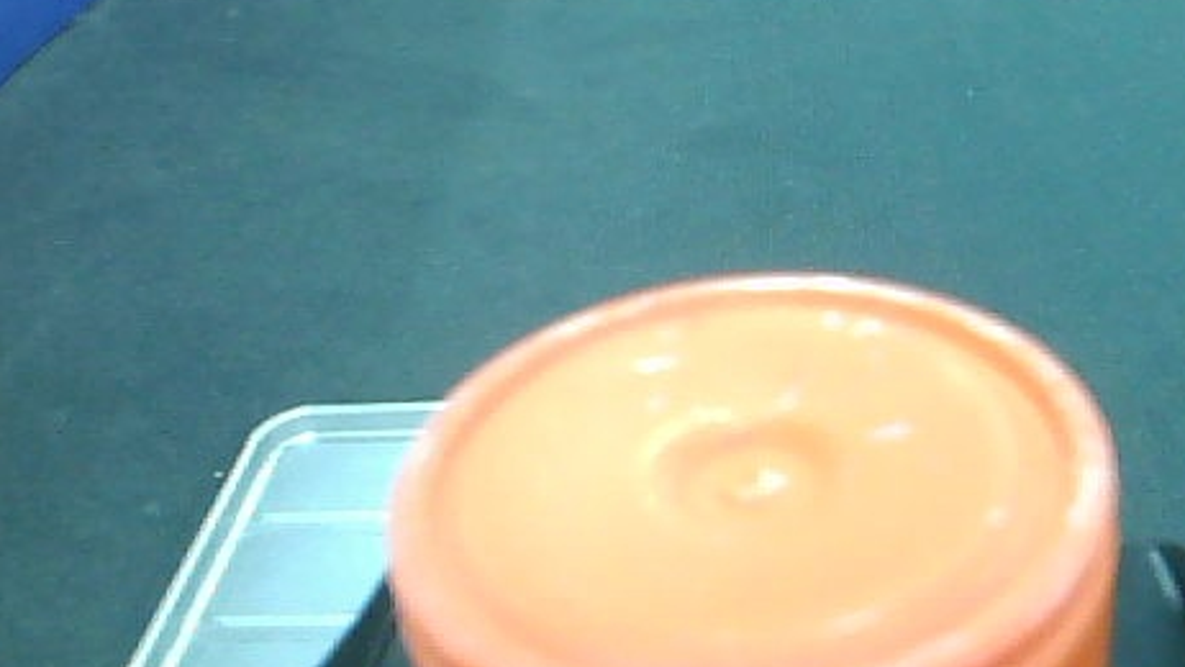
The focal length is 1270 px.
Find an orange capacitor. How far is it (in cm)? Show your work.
Pixel: (760, 588)
Endpoints: (398, 610), (1111, 610)
Apparent size = 1111 − 398 = 713 px
True size ≈ 4.1 cm
Distance = focal length × true size ÷ apparent size = 1270 × 4.1 ÷ 713 = 7.3 cm
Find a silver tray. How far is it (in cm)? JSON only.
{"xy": [234, 601], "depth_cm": 40.1}
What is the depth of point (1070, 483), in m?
0.076
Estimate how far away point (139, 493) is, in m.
0.442
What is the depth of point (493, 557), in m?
0.074
